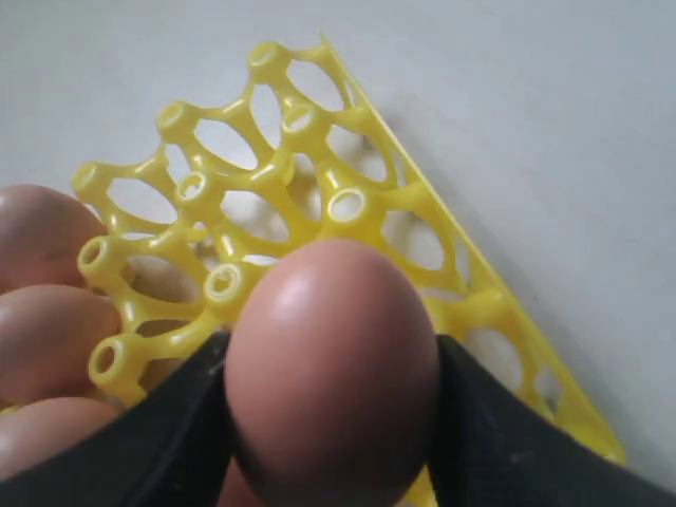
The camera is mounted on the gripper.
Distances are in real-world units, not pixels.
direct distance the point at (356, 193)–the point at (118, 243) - 10.3 cm
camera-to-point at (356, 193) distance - 17.1 cm
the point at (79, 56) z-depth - 39.4 cm
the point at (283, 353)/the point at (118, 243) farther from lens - the point at (118, 243)
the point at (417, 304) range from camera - 10.2 cm
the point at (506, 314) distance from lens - 14.7 cm
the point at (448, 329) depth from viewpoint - 14.2 cm
